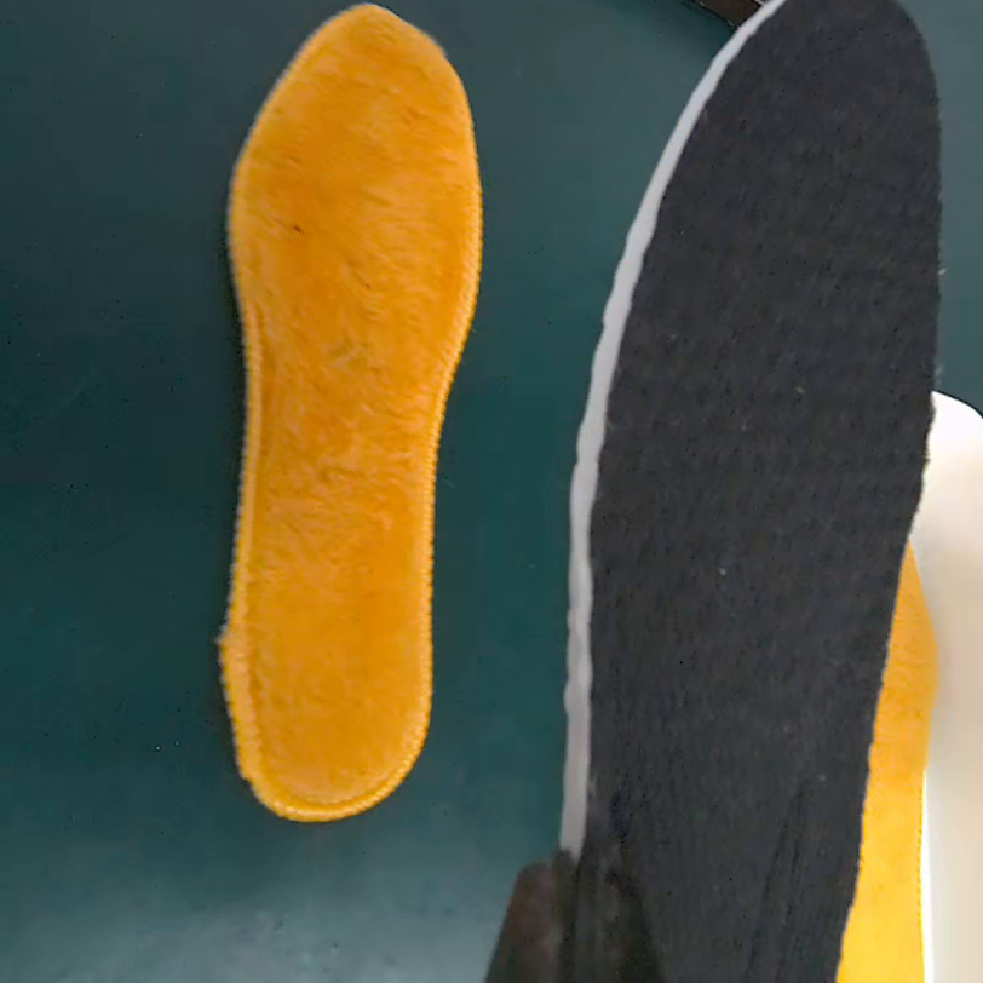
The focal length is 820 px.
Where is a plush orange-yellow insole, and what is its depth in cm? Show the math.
Position in the image: (355, 187)
Edge pixels: (346, 814), (357, 7)
Size in pixels = sqrt((357 - 346)^2 + (814 - 7)^2) = 807 px
Physical size ≈ 23.6 cm
Depth = focal length * physical size / size in pixels = 820 * 23.6 / 807 = 24.0 cm
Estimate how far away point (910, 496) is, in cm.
13.1
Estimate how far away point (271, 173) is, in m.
0.24
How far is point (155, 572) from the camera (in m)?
0.21
